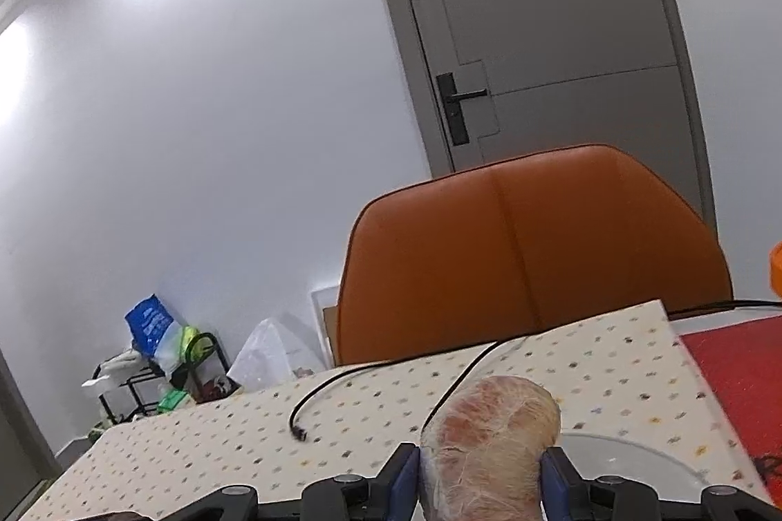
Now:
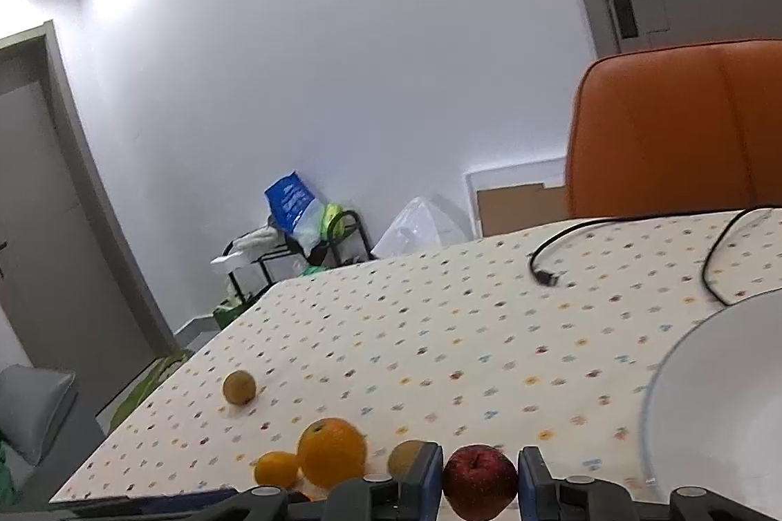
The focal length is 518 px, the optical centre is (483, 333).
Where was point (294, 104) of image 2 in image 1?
[151, 225]
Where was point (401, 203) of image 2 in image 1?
[251, 324]
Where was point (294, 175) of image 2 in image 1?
[154, 298]
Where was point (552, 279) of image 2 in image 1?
[303, 435]
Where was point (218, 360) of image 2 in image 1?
[54, 505]
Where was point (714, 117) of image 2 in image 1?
[489, 242]
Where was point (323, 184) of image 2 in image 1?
[182, 305]
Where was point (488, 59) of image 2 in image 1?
[327, 177]
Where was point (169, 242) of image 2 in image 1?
[44, 361]
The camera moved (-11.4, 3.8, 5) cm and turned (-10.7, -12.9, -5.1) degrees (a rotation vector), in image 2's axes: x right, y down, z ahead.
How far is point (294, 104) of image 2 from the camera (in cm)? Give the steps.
Match in image 1: (151, 225)
Lens distortion: too large to triangulate
Depth by eye ≈ 176.9 cm
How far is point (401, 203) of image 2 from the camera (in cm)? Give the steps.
Match in image 1: (251, 324)
Lens distortion: too large to triangulate
Depth by eye ≈ 188.1 cm
